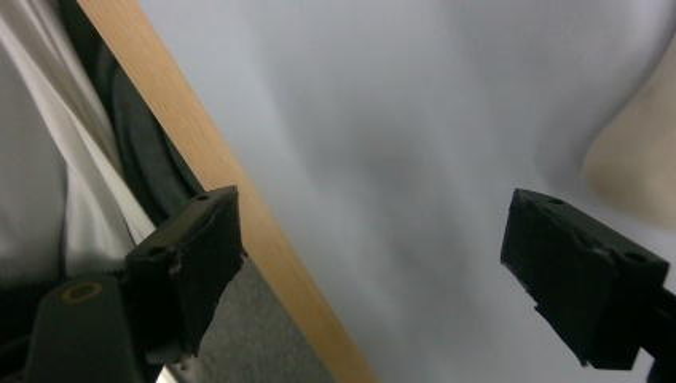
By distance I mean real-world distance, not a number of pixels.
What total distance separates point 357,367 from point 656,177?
153 millimetres

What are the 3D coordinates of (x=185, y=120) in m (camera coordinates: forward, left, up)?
(0.152, 0.067, 0.031)

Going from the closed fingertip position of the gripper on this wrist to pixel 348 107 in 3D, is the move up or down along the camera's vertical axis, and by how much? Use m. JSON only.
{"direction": "up", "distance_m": 0.040}

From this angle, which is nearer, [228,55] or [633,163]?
[633,163]

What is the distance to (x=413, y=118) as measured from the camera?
0.140m

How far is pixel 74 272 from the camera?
9.45 inches

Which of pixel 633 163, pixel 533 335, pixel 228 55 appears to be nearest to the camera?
pixel 633 163

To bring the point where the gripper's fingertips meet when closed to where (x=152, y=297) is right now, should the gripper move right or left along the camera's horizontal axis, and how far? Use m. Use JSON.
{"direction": "left", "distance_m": 0.039}

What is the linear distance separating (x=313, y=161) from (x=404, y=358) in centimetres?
11.2

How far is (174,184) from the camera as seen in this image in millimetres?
225

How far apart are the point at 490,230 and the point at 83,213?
245 millimetres

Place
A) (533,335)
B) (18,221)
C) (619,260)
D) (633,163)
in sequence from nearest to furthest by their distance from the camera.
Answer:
(619,260)
(633,163)
(533,335)
(18,221)

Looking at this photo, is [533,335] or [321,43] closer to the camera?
[321,43]

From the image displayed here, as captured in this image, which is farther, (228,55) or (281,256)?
(281,256)

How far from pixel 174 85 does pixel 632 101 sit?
0.181m

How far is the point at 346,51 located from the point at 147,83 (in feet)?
0.287

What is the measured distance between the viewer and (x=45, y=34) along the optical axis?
0.604ft

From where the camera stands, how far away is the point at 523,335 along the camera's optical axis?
16.5 centimetres

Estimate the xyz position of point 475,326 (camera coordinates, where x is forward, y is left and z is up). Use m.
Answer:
(0.167, -0.067, -0.065)

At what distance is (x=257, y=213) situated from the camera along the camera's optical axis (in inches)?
6.36

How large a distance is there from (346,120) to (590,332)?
0.346 feet

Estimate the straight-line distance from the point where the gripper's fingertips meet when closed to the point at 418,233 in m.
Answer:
0.052

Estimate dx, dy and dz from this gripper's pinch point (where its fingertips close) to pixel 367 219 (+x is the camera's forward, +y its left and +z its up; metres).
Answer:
(0.043, -0.005, -0.006)

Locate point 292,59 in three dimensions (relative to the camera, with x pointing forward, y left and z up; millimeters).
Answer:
(138, 18, 52)

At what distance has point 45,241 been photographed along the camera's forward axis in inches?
8.84

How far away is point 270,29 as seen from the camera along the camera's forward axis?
0.135 meters

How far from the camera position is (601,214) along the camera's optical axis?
143 millimetres
